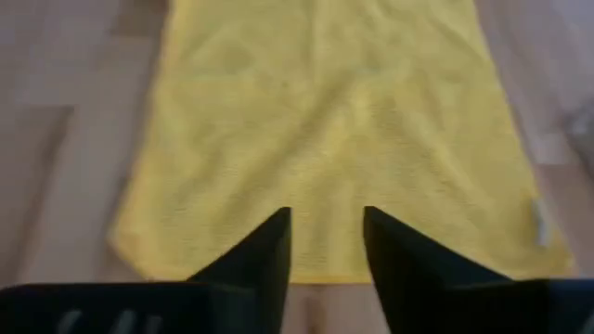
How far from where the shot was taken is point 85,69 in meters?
0.23

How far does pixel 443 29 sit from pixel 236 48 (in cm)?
19.5

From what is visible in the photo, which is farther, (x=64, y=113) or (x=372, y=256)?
(x=64, y=113)

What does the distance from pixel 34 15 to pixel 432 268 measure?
34.4 cm

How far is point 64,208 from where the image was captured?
0.19 m

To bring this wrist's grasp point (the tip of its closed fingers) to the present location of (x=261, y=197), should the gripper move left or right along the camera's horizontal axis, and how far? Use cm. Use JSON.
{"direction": "left", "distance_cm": 3.6}

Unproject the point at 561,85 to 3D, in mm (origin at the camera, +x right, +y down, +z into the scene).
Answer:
(236, -74, 267)

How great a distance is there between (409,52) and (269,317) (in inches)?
10.41

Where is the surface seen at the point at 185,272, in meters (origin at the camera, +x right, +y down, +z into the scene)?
(-0.068, 0.062, 0.178)

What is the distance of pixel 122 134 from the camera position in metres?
0.21

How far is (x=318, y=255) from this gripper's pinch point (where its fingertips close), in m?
0.09

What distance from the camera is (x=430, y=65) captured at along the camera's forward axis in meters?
0.26

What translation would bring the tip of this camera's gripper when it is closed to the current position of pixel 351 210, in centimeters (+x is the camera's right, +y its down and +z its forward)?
(2.5, 1.0, 9.4)

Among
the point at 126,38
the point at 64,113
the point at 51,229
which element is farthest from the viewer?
the point at 126,38

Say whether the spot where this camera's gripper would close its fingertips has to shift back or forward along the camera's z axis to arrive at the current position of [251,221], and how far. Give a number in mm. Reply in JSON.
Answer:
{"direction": "forward", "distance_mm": 85}

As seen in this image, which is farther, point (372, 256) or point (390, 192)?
point (390, 192)

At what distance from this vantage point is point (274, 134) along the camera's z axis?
22.2cm

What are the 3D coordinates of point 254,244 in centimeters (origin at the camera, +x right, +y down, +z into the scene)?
(-1.1, 1.9, 7.5)

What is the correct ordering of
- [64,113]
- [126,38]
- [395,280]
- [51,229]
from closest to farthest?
[395,280], [51,229], [64,113], [126,38]

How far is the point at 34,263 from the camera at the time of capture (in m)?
0.17

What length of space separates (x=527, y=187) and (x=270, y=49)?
0.749 feet

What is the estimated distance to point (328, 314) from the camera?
0.576 ft

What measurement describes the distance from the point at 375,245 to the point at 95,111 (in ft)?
0.73

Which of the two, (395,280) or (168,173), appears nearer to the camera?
(395,280)

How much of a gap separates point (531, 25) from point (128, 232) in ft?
1.31

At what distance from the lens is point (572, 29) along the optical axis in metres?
0.30

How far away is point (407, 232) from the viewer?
8.3 centimetres
